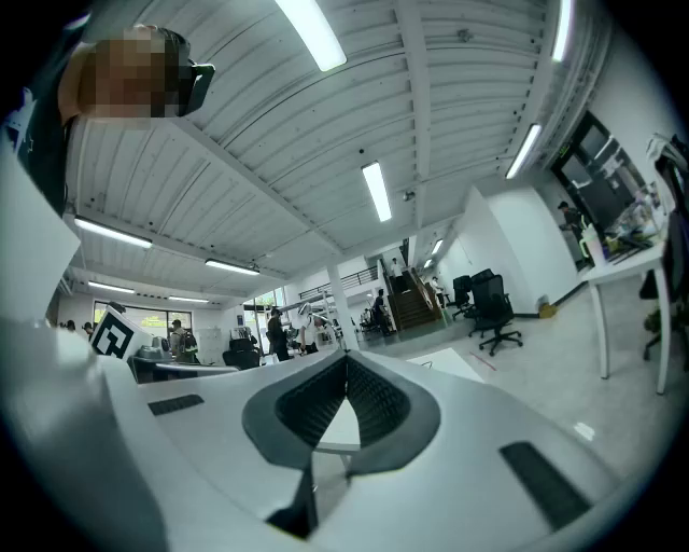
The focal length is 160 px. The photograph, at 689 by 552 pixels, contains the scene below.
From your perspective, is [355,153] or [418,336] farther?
[418,336]

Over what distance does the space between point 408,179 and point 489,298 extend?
7.564ft

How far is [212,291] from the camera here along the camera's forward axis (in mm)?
3956

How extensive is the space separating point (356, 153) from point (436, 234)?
362.1 cm

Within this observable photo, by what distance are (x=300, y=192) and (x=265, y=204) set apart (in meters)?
0.56

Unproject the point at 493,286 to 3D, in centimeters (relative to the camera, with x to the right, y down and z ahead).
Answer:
(227.6, 21.9, 198.8)

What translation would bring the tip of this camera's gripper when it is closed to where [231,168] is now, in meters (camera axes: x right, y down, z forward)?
(-1.194, -1.144, 1.231)

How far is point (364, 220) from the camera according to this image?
3190 millimetres

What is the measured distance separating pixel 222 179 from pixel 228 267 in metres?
1.70

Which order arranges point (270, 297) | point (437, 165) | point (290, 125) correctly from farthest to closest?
1. point (270, 297)
2. point (437, 165)
3. point (290, 125)

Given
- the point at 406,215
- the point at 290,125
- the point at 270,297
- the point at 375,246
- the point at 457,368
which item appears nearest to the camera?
the point at 457,368

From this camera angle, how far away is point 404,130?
5.044 feet

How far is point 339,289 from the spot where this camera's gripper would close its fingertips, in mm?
3975

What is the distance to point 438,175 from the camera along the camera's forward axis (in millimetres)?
2330

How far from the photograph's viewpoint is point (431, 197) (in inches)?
113.29

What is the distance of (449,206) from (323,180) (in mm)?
3013

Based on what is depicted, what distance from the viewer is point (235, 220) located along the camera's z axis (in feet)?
7.28

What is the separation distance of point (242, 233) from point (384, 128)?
2.69m

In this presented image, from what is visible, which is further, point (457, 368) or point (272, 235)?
point (272, 235)

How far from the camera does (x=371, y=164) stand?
5.048 ft

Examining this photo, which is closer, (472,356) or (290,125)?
(290,125)

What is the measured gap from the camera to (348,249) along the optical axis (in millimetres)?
4158

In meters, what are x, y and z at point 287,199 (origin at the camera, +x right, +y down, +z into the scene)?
(-0.850, -1.061, 2.206)

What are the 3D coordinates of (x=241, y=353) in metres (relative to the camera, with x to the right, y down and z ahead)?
(-1.416, 1.104, 1.858)

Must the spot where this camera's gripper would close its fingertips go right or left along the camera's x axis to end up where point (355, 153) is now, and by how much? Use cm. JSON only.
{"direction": "right", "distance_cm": 13.2}

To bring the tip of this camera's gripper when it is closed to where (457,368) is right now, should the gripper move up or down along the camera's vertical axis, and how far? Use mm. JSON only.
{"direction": "down", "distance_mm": 309}

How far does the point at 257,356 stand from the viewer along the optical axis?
1.98 metres
